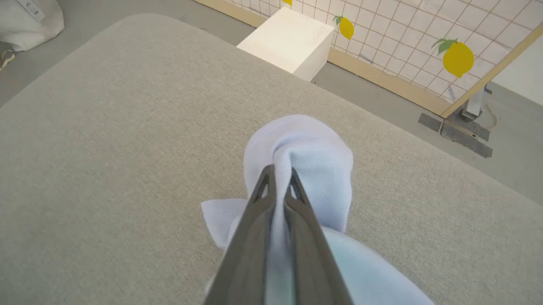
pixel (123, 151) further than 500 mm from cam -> nope
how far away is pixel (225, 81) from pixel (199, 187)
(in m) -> about 0.171 m
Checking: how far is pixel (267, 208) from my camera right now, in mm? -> about 75 mm
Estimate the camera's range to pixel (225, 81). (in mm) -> about 322 mm
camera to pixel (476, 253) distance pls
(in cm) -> about 21.3 cm
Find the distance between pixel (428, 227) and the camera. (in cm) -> about 22.4 cm
